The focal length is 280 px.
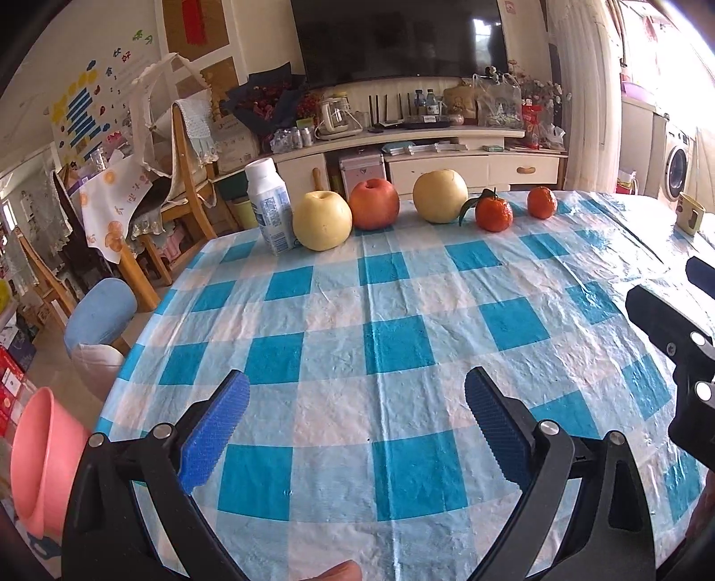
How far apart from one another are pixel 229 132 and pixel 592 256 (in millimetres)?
1679

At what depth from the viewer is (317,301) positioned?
30.5 cm

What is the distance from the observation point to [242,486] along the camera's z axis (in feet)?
0.51

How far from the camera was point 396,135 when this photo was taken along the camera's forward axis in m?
1.21

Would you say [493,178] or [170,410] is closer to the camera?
[170,410]

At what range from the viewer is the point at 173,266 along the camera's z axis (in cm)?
144.9

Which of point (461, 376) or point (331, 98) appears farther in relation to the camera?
point (331, 98)

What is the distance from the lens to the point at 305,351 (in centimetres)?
25.2

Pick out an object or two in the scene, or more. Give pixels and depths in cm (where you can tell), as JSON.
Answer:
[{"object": "pink bin", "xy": [43, 460]}, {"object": "yellow apple", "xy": [322, 219], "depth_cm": 35.3}, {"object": "white plastic bottle", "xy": [270, 207], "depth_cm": 35.6}, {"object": "blue-checked tablecloth", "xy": [393, 344], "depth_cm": 24.5}]

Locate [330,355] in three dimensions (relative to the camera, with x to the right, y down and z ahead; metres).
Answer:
(-0.026, 0.054, 0.246)

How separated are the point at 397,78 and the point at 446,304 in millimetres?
1594

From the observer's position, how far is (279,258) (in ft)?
1.30

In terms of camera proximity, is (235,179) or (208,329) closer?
(208,329)

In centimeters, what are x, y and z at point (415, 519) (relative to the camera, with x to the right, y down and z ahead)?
(3.5, 14.1, 12.9)

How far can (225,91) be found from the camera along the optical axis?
1.15 meters

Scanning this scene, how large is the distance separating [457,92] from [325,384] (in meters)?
1.72

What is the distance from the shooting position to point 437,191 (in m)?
0.37

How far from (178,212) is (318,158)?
76.6 cm
